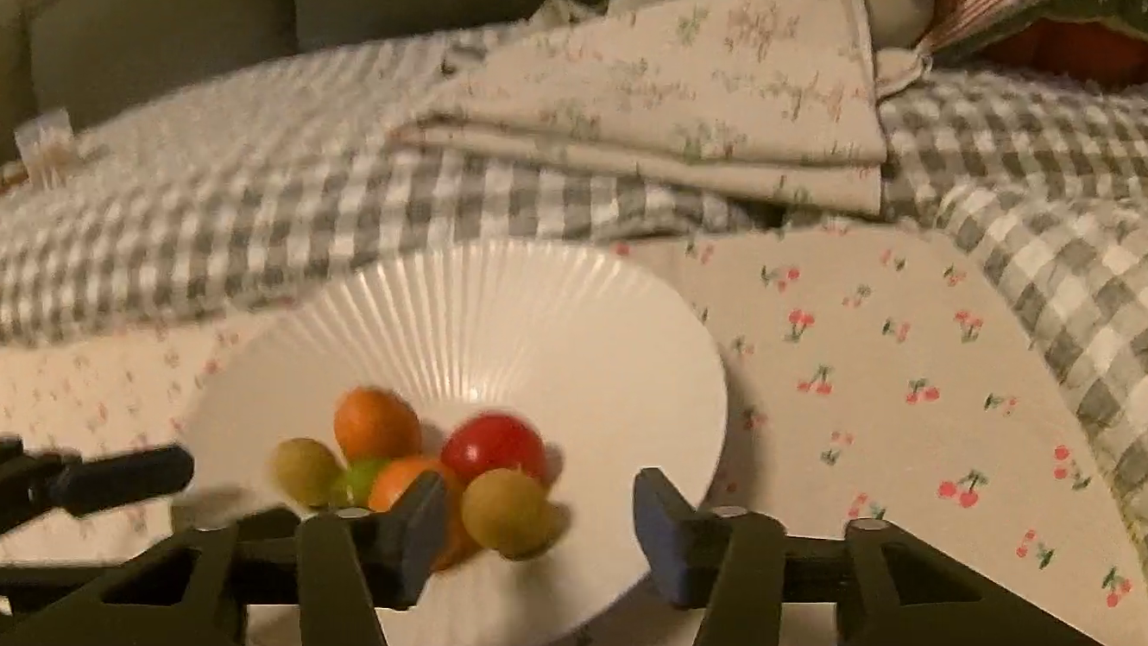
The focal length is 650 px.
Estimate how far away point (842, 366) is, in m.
0.244
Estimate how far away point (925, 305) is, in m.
0.247
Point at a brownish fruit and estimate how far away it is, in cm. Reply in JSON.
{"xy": [508, 512], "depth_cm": 18.9}
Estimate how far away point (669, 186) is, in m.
0.345
